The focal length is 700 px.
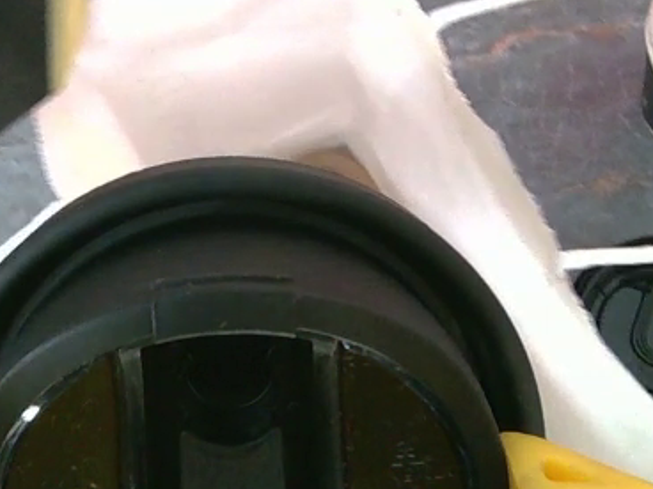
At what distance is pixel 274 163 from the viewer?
93mm

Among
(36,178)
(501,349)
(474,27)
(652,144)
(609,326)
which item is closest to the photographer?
(501,349)

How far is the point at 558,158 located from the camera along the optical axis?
44.9cm

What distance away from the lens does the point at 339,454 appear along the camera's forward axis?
0.277ft

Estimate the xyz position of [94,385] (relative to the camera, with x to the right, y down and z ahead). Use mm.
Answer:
(-27, 16, 79)

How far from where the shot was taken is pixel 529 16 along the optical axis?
46.9 cm

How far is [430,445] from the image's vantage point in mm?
86

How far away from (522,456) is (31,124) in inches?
22.17

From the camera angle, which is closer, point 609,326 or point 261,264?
point 261,264

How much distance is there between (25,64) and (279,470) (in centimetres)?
13.9

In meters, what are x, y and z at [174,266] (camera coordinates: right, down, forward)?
(-0.018, 0.003, 0.080)

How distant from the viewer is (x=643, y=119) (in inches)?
17.34

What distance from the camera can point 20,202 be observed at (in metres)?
0.55

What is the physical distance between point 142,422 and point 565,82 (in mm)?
431

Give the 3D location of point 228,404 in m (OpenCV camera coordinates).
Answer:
(-0.012, 0.020, 0.085)

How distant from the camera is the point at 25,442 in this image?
77 mm

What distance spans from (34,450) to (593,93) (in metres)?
0.44

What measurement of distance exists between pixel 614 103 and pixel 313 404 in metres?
0.42

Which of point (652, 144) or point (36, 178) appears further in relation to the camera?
point (36, 178)

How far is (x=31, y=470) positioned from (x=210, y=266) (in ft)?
0.10

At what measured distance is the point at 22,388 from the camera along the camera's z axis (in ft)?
0.25

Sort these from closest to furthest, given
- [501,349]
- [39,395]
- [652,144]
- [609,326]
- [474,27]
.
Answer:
1. [39,395]
2. [501,349]
3. [609,326]
4. [652,144]
5. [474,27]

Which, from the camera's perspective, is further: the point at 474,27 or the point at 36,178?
the point at 36,178
